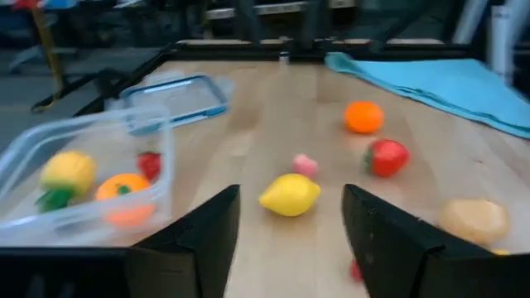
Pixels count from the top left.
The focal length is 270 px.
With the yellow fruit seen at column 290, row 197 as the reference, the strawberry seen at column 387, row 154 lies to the right in the picture.
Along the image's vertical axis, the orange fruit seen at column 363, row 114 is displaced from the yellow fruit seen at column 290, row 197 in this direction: up.
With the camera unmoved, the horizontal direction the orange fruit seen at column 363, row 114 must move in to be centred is left.
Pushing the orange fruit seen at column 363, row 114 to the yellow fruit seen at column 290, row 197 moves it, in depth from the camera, closer
